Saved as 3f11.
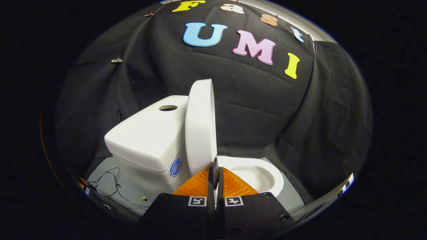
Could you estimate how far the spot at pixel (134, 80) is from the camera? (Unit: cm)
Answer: 63.6
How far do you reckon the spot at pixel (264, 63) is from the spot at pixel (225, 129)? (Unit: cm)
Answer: 74.3
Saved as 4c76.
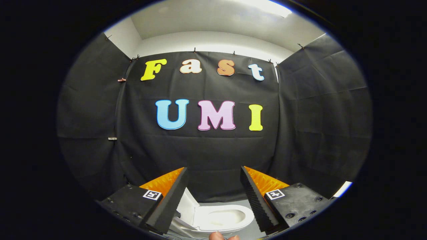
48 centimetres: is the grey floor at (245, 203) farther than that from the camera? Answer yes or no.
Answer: yes
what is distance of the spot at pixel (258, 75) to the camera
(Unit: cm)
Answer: 114.3
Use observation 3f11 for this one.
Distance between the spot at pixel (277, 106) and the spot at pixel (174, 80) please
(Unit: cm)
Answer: 91.9
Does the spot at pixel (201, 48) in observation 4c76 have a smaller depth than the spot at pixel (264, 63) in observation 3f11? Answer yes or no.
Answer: no
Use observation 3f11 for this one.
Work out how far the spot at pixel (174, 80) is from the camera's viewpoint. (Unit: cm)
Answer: 69.2
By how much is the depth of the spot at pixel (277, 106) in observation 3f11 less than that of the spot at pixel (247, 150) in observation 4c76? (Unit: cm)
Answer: 14.8
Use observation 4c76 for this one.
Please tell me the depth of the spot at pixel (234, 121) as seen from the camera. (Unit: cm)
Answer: 105.5
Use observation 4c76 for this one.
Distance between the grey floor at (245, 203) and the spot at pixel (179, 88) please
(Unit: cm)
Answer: 165.9
